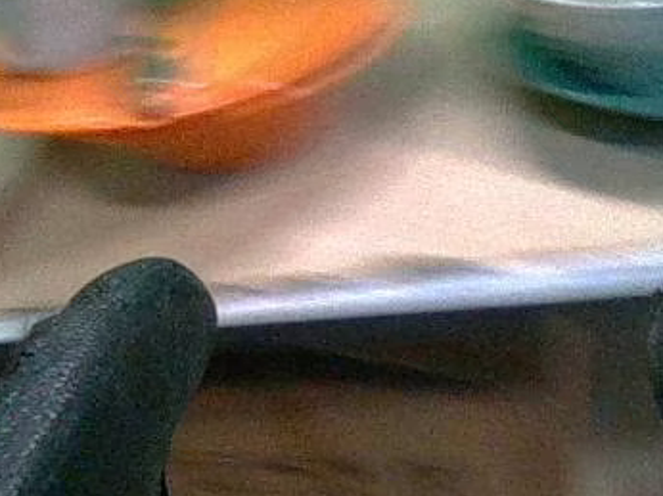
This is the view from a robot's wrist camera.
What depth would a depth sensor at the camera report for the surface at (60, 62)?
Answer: The camera is 14.2in from the surface at (60, 62).
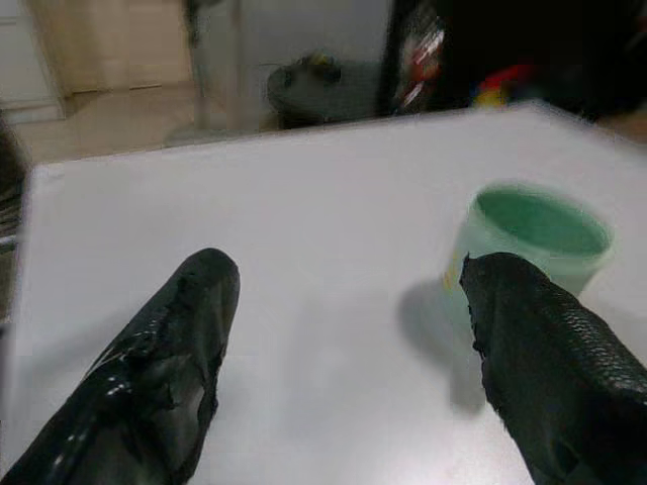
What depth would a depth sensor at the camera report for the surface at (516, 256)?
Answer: The camera is 3.7in from the surface at (516, 256).
